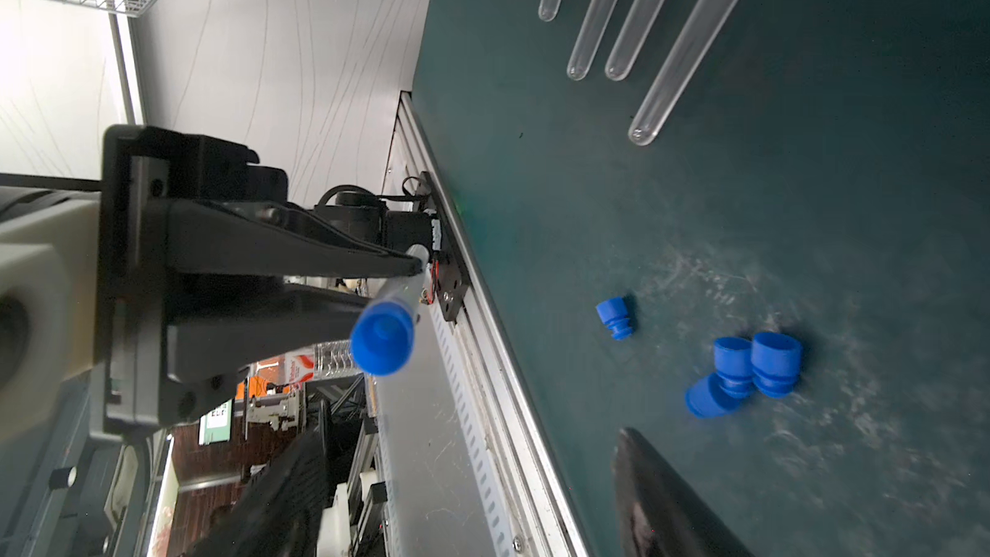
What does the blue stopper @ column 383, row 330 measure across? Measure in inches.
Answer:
0.6 inches.
